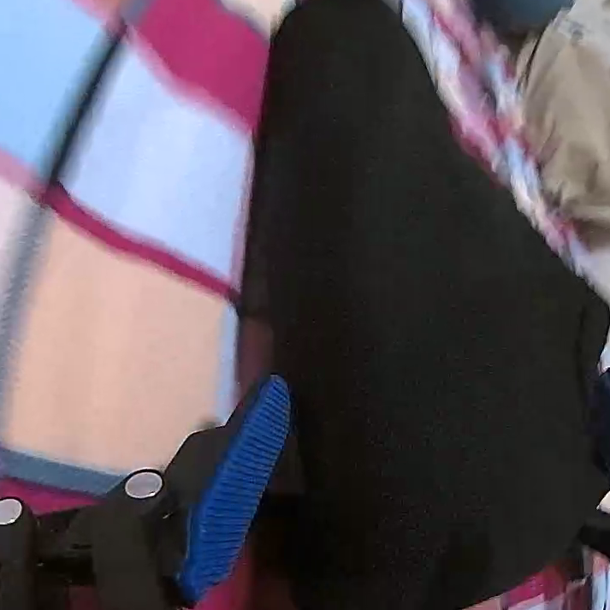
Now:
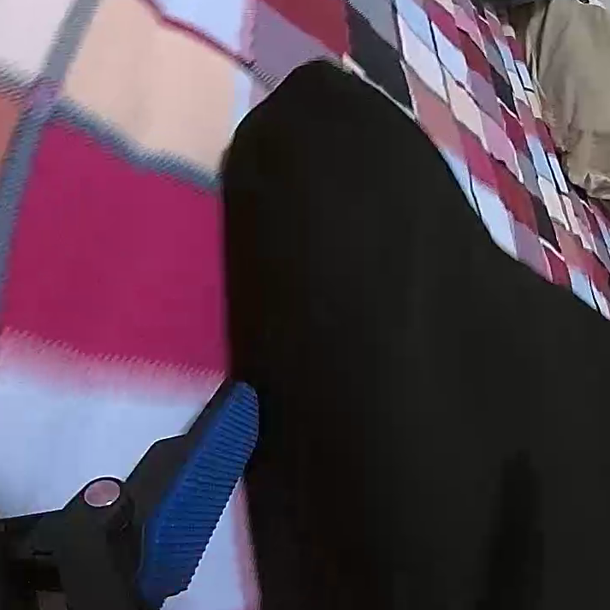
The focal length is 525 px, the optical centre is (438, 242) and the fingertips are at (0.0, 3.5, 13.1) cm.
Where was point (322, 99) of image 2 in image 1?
[348, 0]
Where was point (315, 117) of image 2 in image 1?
[344, 7]
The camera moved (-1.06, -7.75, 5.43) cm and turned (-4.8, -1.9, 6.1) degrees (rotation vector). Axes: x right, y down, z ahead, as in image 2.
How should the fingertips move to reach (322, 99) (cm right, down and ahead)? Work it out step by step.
Match in image 1: (348, 0)
Lens distortion: too large to triangulate
Depth ≈ 15.0 cm
Right of the camera ≈ -3.5 cm
Down from the camera ≈ -4.3 cm
Offset = (right, down, depth) − fingertips = (-3.5, -4.3, 15.0) − (0.0, 3.5, 13.1) = (-3.5, -7.8, 1.9) cm
Between the fingers? no
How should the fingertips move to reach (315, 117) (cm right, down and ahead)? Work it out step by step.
Match in image 1: (344, 7)
Lens distortion: too large to triangulate
Depth ≈ 14.6 cm
Right of the camera ≈ -3.6 cm
Down from the camera ≈ -3.6 cm
Offset = (right, down, depth) − fingertips = (-3.6, -3.6, 14.6) − (0.0, 3.5, 13.1) = (-3.6, -7.1, 1.5) cm
Between the fingers? no
